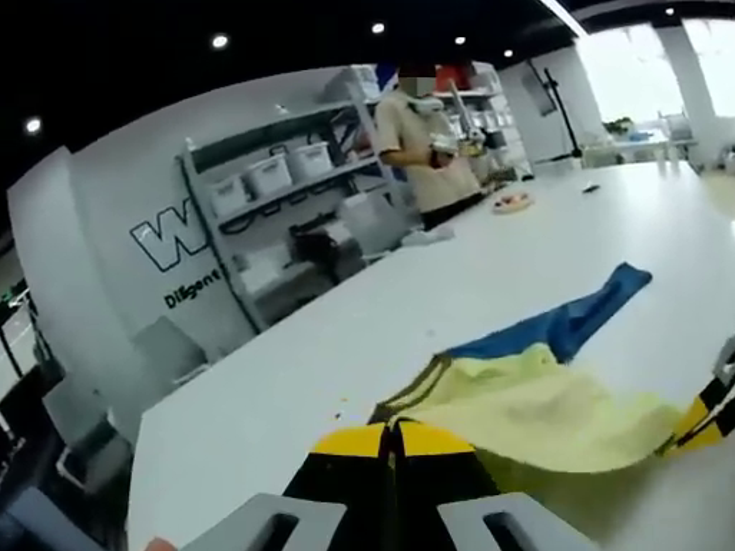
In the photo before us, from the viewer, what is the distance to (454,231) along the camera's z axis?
1.16 meters

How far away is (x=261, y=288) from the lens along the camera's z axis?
1.96 m

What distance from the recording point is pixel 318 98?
112.16 inches

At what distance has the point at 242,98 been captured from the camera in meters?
2.40

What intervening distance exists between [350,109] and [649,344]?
9.258ft

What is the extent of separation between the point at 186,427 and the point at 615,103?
246.35 inches

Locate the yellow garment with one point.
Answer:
(542, 410)

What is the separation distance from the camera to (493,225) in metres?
1.03

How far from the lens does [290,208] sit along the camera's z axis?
2.69 m

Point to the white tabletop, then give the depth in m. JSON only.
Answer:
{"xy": [356, 345], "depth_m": 0.617}

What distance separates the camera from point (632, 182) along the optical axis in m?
0.86

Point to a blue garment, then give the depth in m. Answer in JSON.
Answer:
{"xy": [570, 329], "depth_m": 0.358}

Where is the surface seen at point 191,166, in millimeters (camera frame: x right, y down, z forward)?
(-1156, -713, 1655)

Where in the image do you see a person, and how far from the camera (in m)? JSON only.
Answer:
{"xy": [427, 155], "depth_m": 1.351}

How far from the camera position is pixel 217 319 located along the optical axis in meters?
2.30

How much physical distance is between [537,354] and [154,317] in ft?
8.38

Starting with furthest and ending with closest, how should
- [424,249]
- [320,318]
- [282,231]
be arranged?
[282,231]
[424,249]
[320,318]

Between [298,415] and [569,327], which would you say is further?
[298,415]

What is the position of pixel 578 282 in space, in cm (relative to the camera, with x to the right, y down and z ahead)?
(39.2, 0.9, 47.2)

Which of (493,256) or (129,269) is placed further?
(129,269)

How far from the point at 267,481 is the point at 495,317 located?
45.7cm
